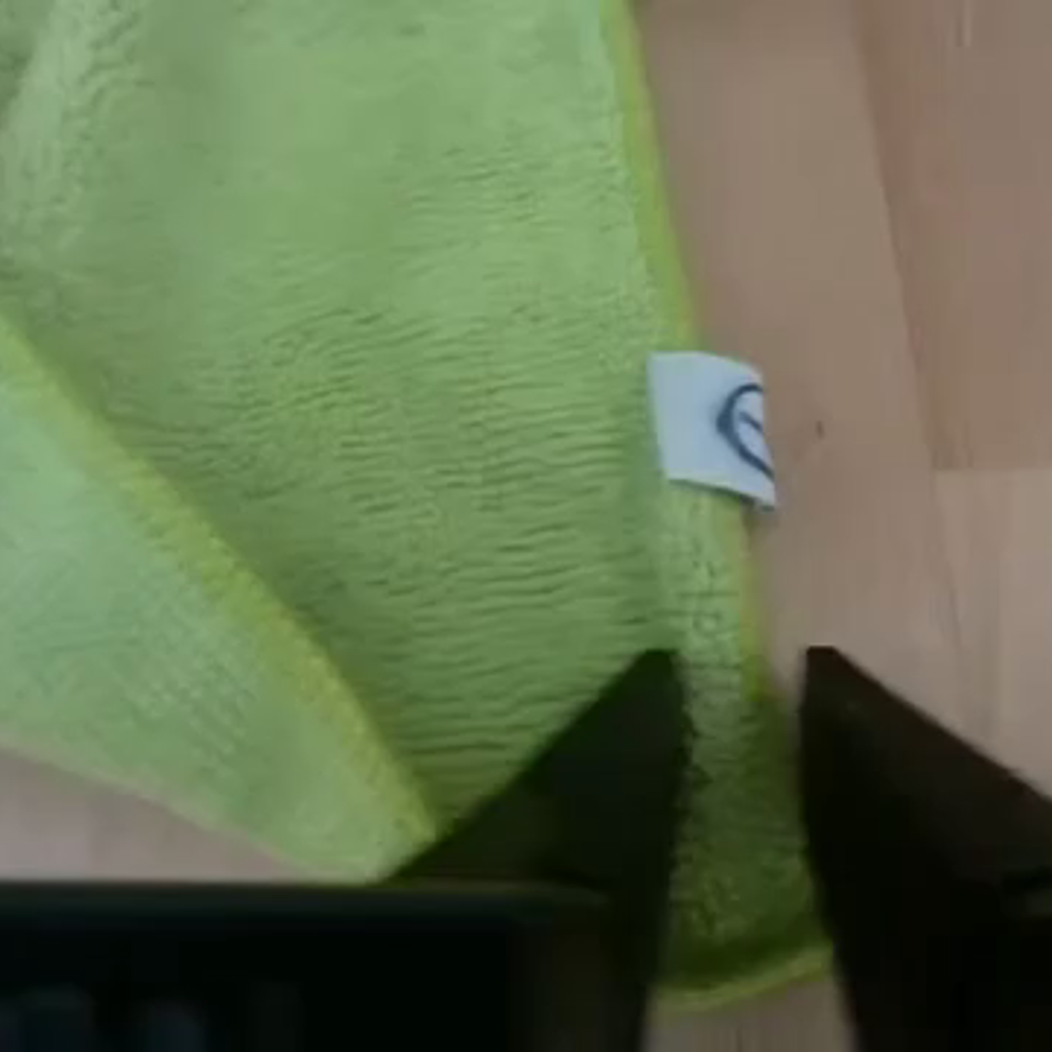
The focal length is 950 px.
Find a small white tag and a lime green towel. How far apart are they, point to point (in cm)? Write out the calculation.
Small white tag: pixel (708, 431), depth ≈ 11.0 cm
Lime green towel: pixel (267, 439), depth ≈ 12.0 cm
Offset in the image plane ≈ 5.5 cm
Depth offset = 12.0 - 11.0 = 1.0 cm
Distance = √(offset in the image plane² + depth offset²) = √(5.5² + 1.0²) = 5.6 cm
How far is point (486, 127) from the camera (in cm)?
13.3
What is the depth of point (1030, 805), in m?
0.067
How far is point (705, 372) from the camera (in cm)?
11.3
